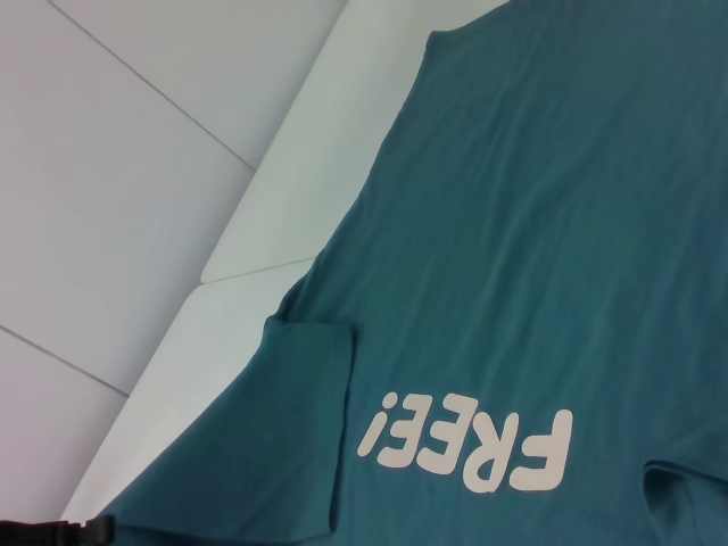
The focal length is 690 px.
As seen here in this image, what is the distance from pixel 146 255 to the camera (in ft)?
3.08

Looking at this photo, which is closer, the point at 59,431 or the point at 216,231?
the point at 59,431

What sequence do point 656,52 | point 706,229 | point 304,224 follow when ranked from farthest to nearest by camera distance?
point 304,224 > point 656,52 > point 706,229

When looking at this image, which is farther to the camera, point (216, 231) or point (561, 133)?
point (216, 231)

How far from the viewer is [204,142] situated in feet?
3.28

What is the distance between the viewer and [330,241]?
70.4 centimetres

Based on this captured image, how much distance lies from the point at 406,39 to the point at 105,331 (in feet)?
1.79

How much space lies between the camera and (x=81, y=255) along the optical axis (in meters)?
0.89

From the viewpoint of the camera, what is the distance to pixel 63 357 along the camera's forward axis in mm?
873

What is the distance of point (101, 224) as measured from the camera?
905 mm

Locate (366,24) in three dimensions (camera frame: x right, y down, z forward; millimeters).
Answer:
(-6, -382, 1051)

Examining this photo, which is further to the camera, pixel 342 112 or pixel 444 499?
pixel 342 112

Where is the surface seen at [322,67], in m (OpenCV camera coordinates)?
(-0.076, -0.329, 1.090)

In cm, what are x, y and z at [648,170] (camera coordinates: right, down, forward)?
(17.8, -6.8, 44.5)

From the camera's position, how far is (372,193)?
0.70 meters

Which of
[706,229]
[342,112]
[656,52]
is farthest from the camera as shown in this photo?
[342,112]

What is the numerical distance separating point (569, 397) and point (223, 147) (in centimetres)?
75.8

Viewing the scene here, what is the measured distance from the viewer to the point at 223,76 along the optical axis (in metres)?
1.02

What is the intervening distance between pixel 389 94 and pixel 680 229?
496 mm

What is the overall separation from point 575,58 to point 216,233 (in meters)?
0.59

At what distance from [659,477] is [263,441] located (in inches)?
12.89

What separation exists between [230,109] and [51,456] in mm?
534

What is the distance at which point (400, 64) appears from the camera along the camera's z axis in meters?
0.86
